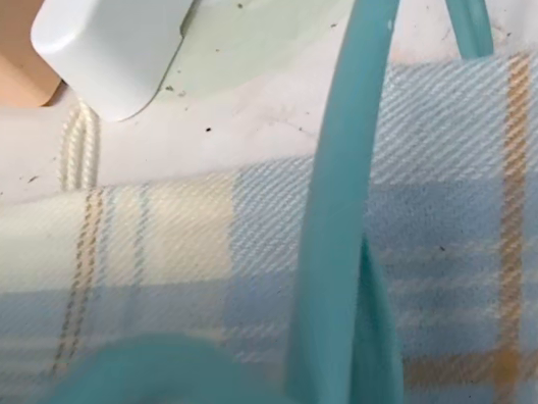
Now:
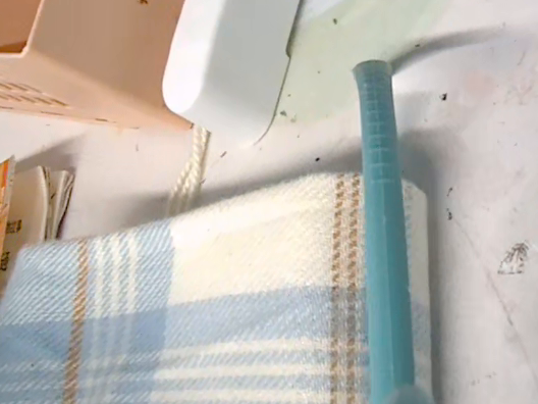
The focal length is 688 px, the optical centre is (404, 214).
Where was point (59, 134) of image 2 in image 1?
out of view
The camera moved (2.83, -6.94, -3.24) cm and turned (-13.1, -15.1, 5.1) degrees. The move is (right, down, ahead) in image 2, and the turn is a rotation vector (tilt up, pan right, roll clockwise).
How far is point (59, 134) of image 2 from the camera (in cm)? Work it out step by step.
Same point in image 1: out of view, so can't triangulate
Depth by eye ≈ 45.7 cm
